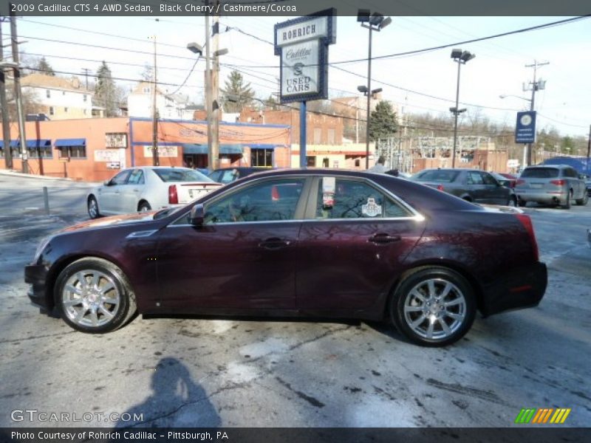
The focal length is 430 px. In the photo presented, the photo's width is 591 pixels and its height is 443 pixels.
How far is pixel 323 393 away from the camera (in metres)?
3.04

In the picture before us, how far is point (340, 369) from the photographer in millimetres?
3369

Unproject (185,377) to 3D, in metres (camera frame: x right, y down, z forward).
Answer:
(-0.83, 1.17, 3.23)

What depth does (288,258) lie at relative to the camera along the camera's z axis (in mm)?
3736

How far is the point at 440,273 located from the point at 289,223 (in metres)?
1.38

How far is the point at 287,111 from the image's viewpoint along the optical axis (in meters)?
56.5

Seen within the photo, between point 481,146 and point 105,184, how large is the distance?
62646 mm

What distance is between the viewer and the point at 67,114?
262 feet

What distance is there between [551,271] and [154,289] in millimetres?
5895

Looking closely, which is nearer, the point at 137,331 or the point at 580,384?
the point at 580,384

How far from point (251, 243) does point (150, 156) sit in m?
31.7

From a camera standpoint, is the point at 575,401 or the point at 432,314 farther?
the point at 432,314

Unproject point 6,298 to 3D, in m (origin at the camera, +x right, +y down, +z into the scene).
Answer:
(-3.37, 0.90, 5.00)

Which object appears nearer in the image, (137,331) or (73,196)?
(137,331)

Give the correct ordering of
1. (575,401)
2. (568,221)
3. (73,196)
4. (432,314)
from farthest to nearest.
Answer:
(73,196), (568,221), (432,314), (575,401)

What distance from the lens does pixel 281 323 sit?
4289 millimetres

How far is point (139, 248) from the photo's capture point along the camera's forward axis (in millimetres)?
3867

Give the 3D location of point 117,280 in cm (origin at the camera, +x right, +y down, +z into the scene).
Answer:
(-162, 54, 391)

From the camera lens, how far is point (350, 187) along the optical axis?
3.93 m

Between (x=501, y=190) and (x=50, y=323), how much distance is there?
41.4 ft

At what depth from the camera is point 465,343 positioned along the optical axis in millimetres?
3904

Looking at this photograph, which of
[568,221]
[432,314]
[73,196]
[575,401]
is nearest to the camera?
[575,401]

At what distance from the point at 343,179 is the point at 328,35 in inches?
422
